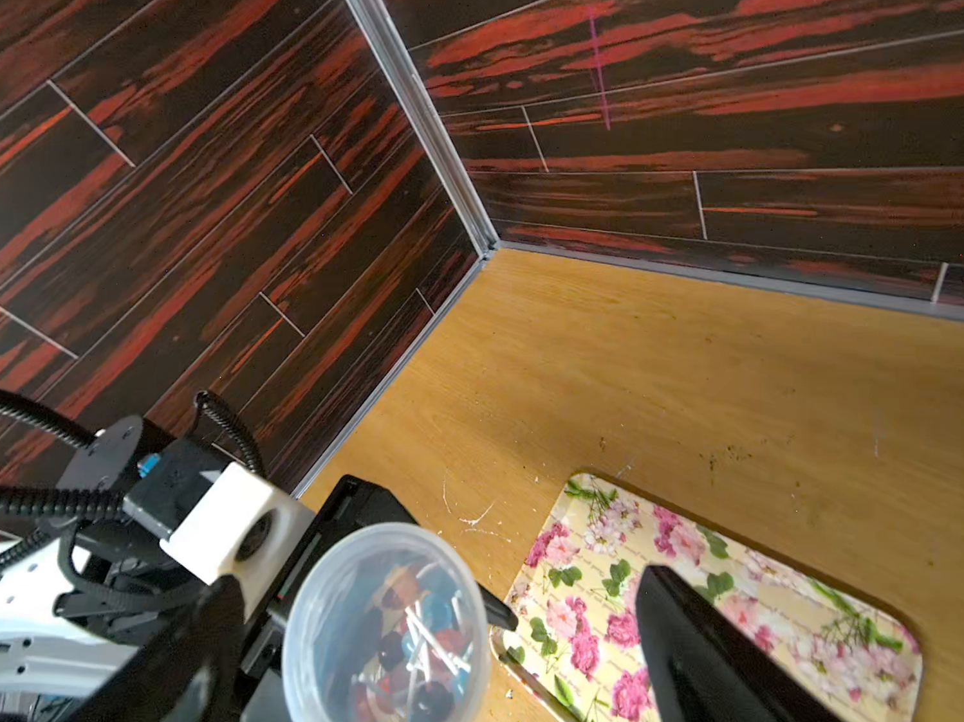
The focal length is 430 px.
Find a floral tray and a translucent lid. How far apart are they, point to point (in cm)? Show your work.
Floral tray: at (839, 645), depth ≈ 34.0 cm
Translucent lid: at (401, 666), depth ≈ 11.5 cm
Gap in the image plane ≈ 35.7 cm
Depth gap = 34.0 − 11.5 = 22.5 cm
Straight-line distance = √(gap in the image plane² + depth gap²) = √(35.7² + 22.5²) = 42.2 cm
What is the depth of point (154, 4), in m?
0.54
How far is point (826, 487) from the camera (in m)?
0.40
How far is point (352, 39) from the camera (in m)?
0.70
